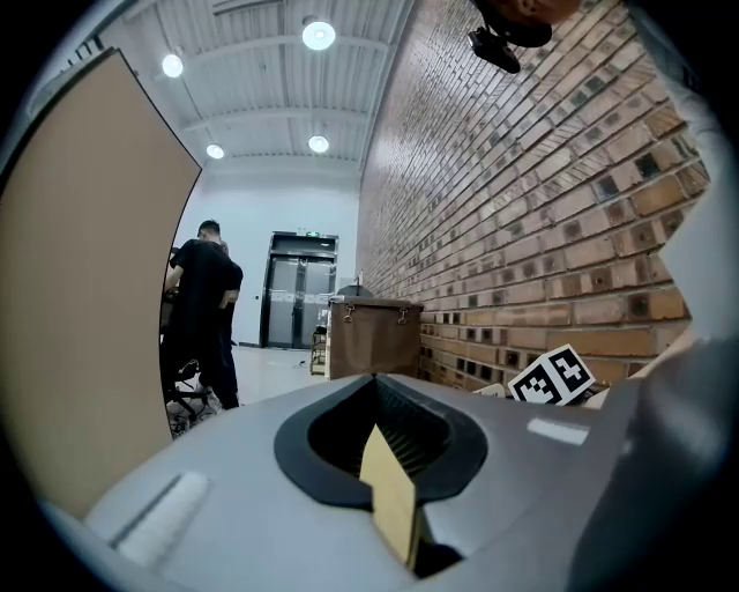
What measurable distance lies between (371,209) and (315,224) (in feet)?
7.588

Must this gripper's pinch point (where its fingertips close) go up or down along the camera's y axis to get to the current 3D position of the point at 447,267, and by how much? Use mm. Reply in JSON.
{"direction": "up", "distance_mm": 167}

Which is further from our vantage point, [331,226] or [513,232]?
[331,226]

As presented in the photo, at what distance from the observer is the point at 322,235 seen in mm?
4523

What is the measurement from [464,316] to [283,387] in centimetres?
262.2

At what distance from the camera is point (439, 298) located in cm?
79.6

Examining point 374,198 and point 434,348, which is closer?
point 434,348

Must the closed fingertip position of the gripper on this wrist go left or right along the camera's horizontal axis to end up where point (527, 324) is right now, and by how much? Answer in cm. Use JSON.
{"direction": "right", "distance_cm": 40.3}

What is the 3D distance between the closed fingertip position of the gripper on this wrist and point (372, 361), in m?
0.590

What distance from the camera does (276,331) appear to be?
4.126 metres

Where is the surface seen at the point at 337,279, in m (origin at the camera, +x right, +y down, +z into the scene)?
(-0.864, -0.355, 4.501)

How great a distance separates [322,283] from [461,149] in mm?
4257

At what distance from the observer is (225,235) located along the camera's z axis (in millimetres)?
3891

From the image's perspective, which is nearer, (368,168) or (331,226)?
(368,168)

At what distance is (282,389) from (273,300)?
266.1cm

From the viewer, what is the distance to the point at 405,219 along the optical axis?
1262 mm

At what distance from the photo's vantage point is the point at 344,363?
0.662 m

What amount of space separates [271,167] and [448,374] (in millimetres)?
6551

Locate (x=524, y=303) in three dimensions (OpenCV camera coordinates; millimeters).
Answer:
(412, 29, 376)

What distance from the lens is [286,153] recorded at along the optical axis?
14.012 feet

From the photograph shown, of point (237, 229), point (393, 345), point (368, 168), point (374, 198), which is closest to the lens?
point (393, 345)

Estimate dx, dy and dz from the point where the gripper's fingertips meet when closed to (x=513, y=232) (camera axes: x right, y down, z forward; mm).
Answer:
(411, -229, 303)

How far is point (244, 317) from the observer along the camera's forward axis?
385.8cm

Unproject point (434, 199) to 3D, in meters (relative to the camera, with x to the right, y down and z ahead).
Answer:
(0.349, -0.509, 0.853)

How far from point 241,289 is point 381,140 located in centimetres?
455.6

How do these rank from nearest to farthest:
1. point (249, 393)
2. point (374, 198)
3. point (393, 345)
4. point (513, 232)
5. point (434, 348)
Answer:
point (513, 232) < point (393, 345) < point (434, 348) < point (249, 393) < point (374, 198)

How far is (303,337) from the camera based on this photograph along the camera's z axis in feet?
13.950
